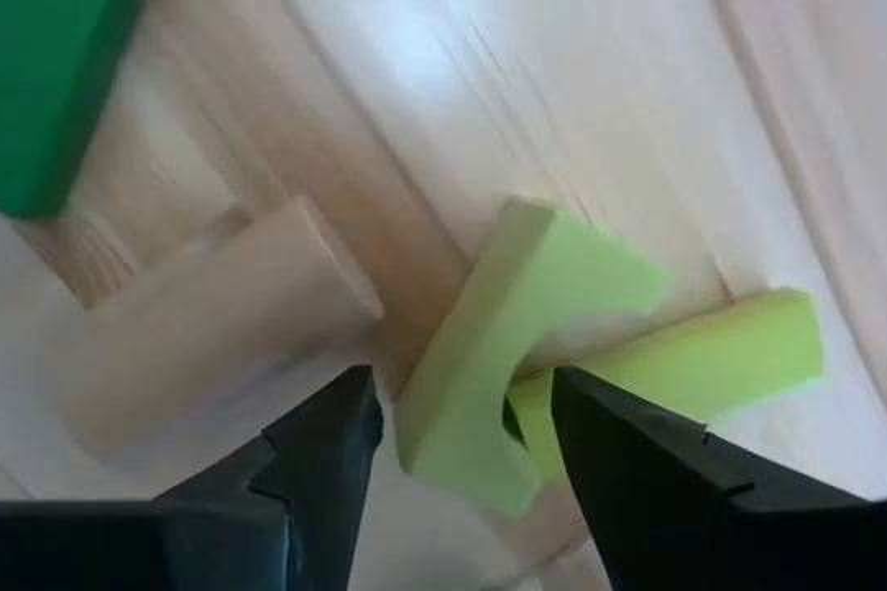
If a person described the dark-green bar as being to the left of the tan wooden cylinder seen at x=216, y=355 here, did they make an error?
Answer:
No
From the camera's viewpoint, should the dark-green bar be moved right or left to close the sideways gap to the tan wooden cylinder seen at x=216, y=355?
Answer:
Right
